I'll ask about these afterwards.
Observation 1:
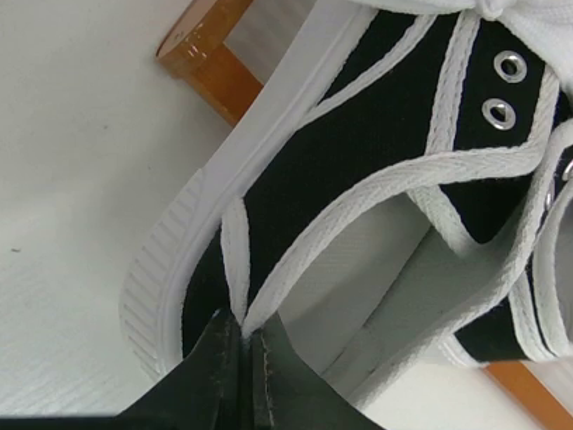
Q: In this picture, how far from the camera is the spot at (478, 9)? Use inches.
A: 5.5 in
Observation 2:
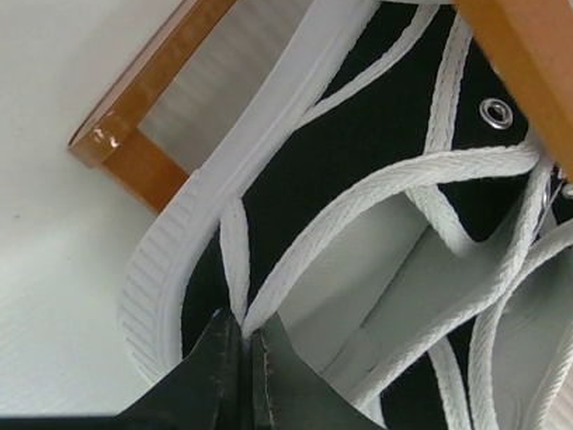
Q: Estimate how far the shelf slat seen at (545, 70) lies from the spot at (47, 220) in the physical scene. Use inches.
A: 6.9 in
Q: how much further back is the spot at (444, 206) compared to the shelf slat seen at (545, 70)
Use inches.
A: 1.5 in
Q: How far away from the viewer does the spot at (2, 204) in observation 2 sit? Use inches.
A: 7.9 in
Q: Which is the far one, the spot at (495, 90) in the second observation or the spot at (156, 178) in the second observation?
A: the spot at (156, 178) in the second observation
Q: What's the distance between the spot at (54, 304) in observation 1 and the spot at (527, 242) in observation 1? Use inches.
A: 6.8 in
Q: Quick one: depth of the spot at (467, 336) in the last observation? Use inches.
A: 7.6 in
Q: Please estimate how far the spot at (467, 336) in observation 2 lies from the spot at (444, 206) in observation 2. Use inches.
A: 2.5 in
